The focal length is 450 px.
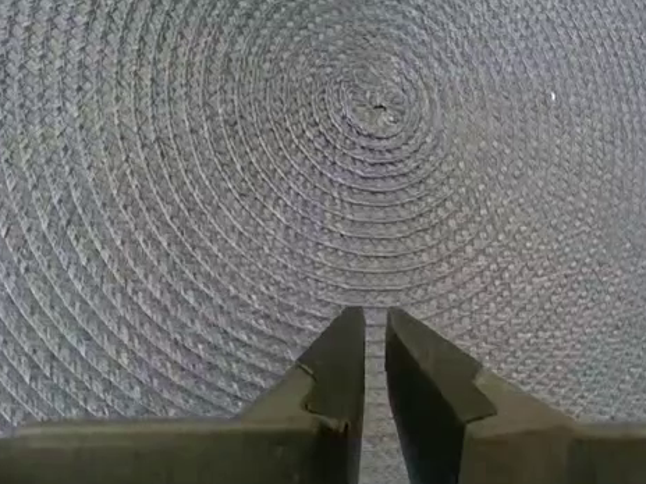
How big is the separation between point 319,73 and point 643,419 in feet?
0.596

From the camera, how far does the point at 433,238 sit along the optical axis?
16.0cm

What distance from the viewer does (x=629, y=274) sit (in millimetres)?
178

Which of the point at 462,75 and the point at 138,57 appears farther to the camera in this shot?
the point at 462,75

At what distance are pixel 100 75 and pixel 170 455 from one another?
140mm

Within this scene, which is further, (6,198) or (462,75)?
(462,75)

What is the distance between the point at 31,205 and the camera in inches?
5.25

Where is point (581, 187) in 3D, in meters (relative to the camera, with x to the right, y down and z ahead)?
(0.103, -0.022, 0.177)

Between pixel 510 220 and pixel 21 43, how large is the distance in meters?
0.172

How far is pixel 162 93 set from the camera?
14.5cm

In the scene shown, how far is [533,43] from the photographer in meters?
0.180

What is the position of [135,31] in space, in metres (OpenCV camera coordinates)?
(-0.060, -0.067, 0.145)

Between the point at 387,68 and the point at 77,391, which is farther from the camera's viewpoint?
the point at 387,68

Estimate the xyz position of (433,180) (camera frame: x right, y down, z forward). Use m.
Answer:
(0.040, -0.022, 0.163)

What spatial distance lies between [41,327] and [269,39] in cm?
11.5

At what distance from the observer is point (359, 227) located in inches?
6.10

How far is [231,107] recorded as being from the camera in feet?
0.492

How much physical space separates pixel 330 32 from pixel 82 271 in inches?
4.50

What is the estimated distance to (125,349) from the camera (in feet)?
0.440

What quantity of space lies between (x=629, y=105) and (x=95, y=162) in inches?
8.19

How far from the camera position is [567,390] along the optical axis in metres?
0.165
